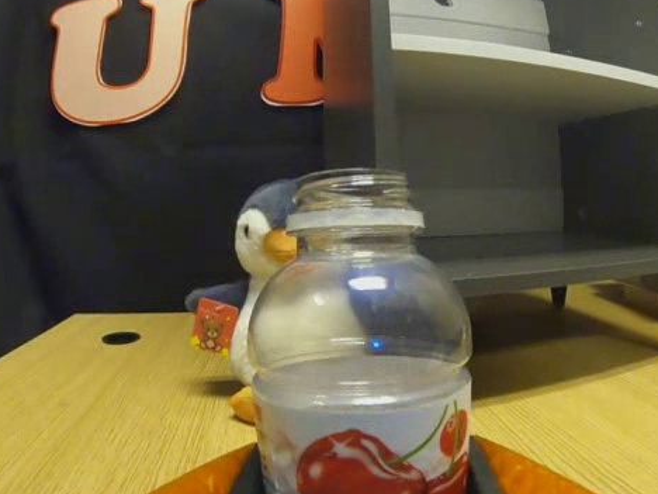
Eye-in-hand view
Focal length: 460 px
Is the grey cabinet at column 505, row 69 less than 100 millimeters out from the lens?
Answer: No.
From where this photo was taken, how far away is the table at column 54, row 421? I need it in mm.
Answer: 316 millimeters.
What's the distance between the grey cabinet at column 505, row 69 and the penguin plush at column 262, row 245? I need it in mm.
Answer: 257 millimeters.
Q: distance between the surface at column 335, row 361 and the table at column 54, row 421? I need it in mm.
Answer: 352 millimeters.
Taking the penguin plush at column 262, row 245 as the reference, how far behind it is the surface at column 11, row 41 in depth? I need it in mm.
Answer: 275 millimeters.
